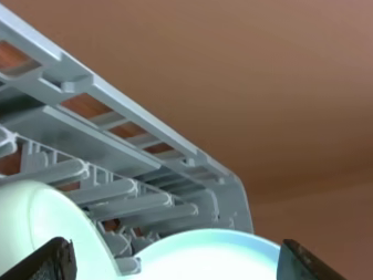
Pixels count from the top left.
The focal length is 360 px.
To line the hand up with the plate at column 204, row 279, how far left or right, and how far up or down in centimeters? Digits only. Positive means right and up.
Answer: 2.3, -14.7
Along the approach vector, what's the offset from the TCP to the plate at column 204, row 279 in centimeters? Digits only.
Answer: 12.4
